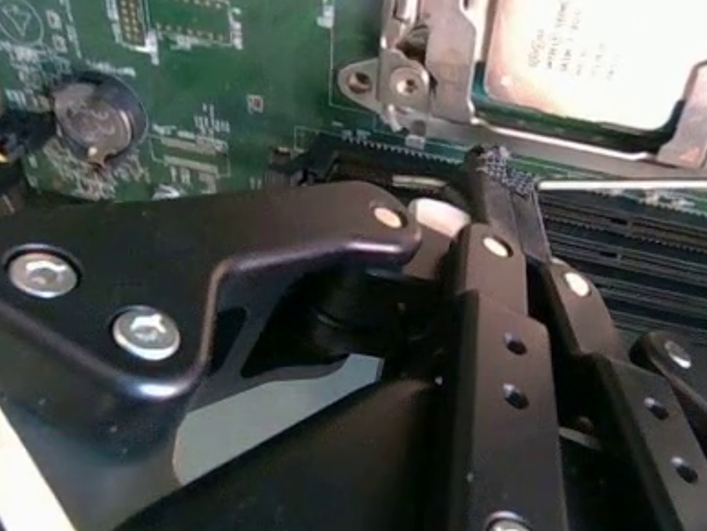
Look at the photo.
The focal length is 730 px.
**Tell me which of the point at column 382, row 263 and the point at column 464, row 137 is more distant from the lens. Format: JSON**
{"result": "point at column 464, row 137"}

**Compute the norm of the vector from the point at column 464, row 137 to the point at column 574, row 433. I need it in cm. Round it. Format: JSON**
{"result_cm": 8}

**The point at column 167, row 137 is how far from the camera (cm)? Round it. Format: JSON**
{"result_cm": 19}

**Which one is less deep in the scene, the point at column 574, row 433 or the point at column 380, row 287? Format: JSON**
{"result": "point at column 574, row 433"}

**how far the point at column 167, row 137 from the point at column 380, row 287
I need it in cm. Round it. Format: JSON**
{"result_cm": 10}

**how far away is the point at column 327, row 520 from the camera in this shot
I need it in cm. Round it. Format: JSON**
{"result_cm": 7}

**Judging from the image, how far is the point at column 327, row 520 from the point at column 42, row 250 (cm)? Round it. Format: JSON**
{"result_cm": 4}

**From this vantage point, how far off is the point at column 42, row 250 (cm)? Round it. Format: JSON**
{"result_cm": 8}

